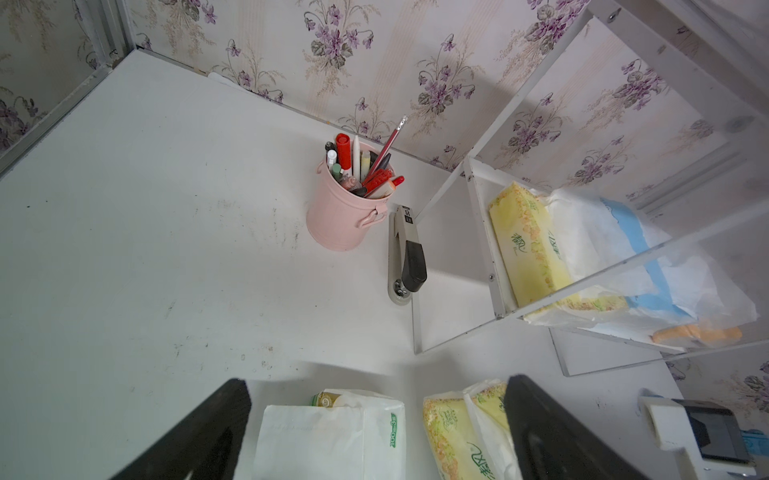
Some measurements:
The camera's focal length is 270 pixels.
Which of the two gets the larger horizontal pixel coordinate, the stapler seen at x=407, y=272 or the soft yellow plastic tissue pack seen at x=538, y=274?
The soft yellow plastic tissue pack

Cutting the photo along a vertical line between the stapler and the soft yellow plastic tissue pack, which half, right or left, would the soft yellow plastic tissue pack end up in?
Right

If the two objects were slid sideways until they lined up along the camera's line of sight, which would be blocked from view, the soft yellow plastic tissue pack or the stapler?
The stapler

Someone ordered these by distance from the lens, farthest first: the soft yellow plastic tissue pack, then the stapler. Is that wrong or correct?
Wrong

